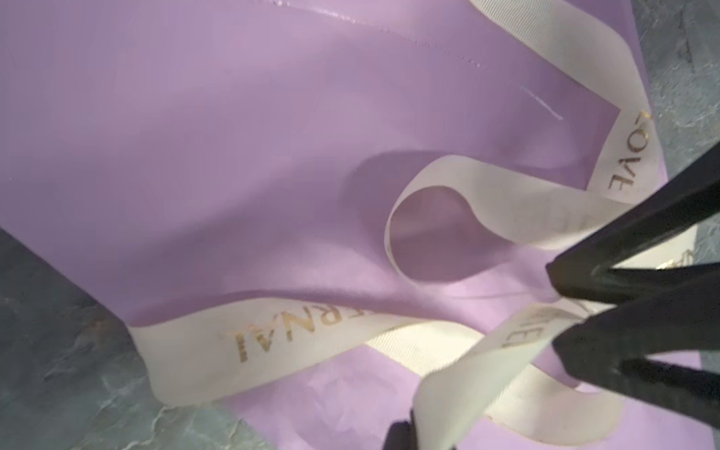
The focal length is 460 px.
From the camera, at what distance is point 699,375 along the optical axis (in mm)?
111

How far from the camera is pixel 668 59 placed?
236mm

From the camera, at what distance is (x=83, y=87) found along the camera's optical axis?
0.139m

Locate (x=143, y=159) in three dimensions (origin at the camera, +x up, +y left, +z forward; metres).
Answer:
(0.019, 0.064, 0.145)

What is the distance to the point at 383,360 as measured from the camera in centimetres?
17.2

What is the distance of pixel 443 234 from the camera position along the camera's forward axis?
0.172 m

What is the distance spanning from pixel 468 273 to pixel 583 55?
106 millimetres

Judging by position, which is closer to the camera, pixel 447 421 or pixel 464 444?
pixel 447 421

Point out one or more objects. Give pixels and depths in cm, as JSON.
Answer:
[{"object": "ribbon", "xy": [299, 334], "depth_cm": 14.6}]

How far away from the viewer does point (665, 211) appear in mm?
116

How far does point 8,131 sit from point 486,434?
0.181 meters

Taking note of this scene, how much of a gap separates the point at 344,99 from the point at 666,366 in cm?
12.3

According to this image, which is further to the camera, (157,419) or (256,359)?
(157,419)

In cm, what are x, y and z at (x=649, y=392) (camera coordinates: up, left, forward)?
(-4.0, -7.5, 11.4)

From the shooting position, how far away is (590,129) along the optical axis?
0.190 meters

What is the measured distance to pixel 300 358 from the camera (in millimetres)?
147

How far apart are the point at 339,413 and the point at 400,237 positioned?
61 millimetres

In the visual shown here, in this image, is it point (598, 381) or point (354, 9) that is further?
point (354, 9)
